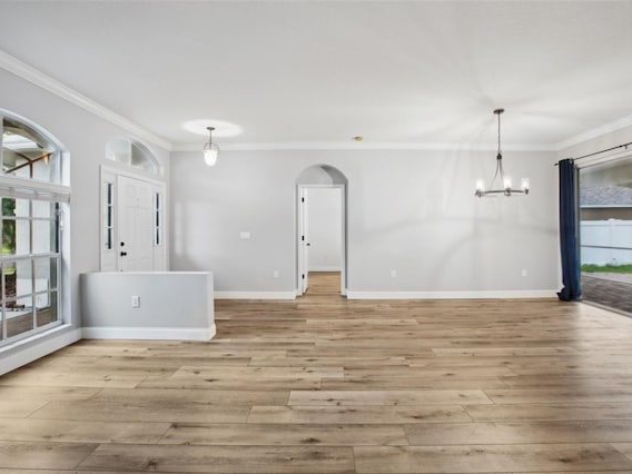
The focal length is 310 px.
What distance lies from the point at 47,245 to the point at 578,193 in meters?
7.59

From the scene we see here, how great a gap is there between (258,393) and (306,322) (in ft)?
6.20

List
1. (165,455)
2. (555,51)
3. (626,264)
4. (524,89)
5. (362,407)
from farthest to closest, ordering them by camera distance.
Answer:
1. (626,264)
2. (524,89)
3. (555,51)
4. (362,407)
5. (165,455)

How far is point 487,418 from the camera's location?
2.00 meters

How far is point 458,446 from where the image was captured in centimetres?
176

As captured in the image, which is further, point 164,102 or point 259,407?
point 164,102

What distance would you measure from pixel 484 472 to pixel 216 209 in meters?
5.16

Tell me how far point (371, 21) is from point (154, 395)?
3210 millimetres

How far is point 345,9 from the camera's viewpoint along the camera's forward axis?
2.15 m

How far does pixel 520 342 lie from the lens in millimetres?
3371

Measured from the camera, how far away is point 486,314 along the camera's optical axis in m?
4.49

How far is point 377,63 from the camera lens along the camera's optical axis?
9.28 feet

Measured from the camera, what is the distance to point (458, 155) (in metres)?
5.49

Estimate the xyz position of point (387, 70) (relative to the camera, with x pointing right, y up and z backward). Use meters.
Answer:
(0.69, 1.59, -2.95)

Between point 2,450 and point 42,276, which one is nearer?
point 2,450

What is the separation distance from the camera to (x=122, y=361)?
3.07 metres

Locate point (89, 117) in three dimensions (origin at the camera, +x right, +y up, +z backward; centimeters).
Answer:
(-269, 143, -382)

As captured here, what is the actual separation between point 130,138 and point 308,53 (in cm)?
324

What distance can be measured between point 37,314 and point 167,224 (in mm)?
2533

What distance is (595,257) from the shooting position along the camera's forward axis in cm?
520

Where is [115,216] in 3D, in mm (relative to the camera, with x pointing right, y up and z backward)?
(-2660, 274, -4247)

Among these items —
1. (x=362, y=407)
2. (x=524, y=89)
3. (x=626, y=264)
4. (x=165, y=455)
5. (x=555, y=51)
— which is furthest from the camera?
(x=626, y=264)

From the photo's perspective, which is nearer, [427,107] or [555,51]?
[555,51]
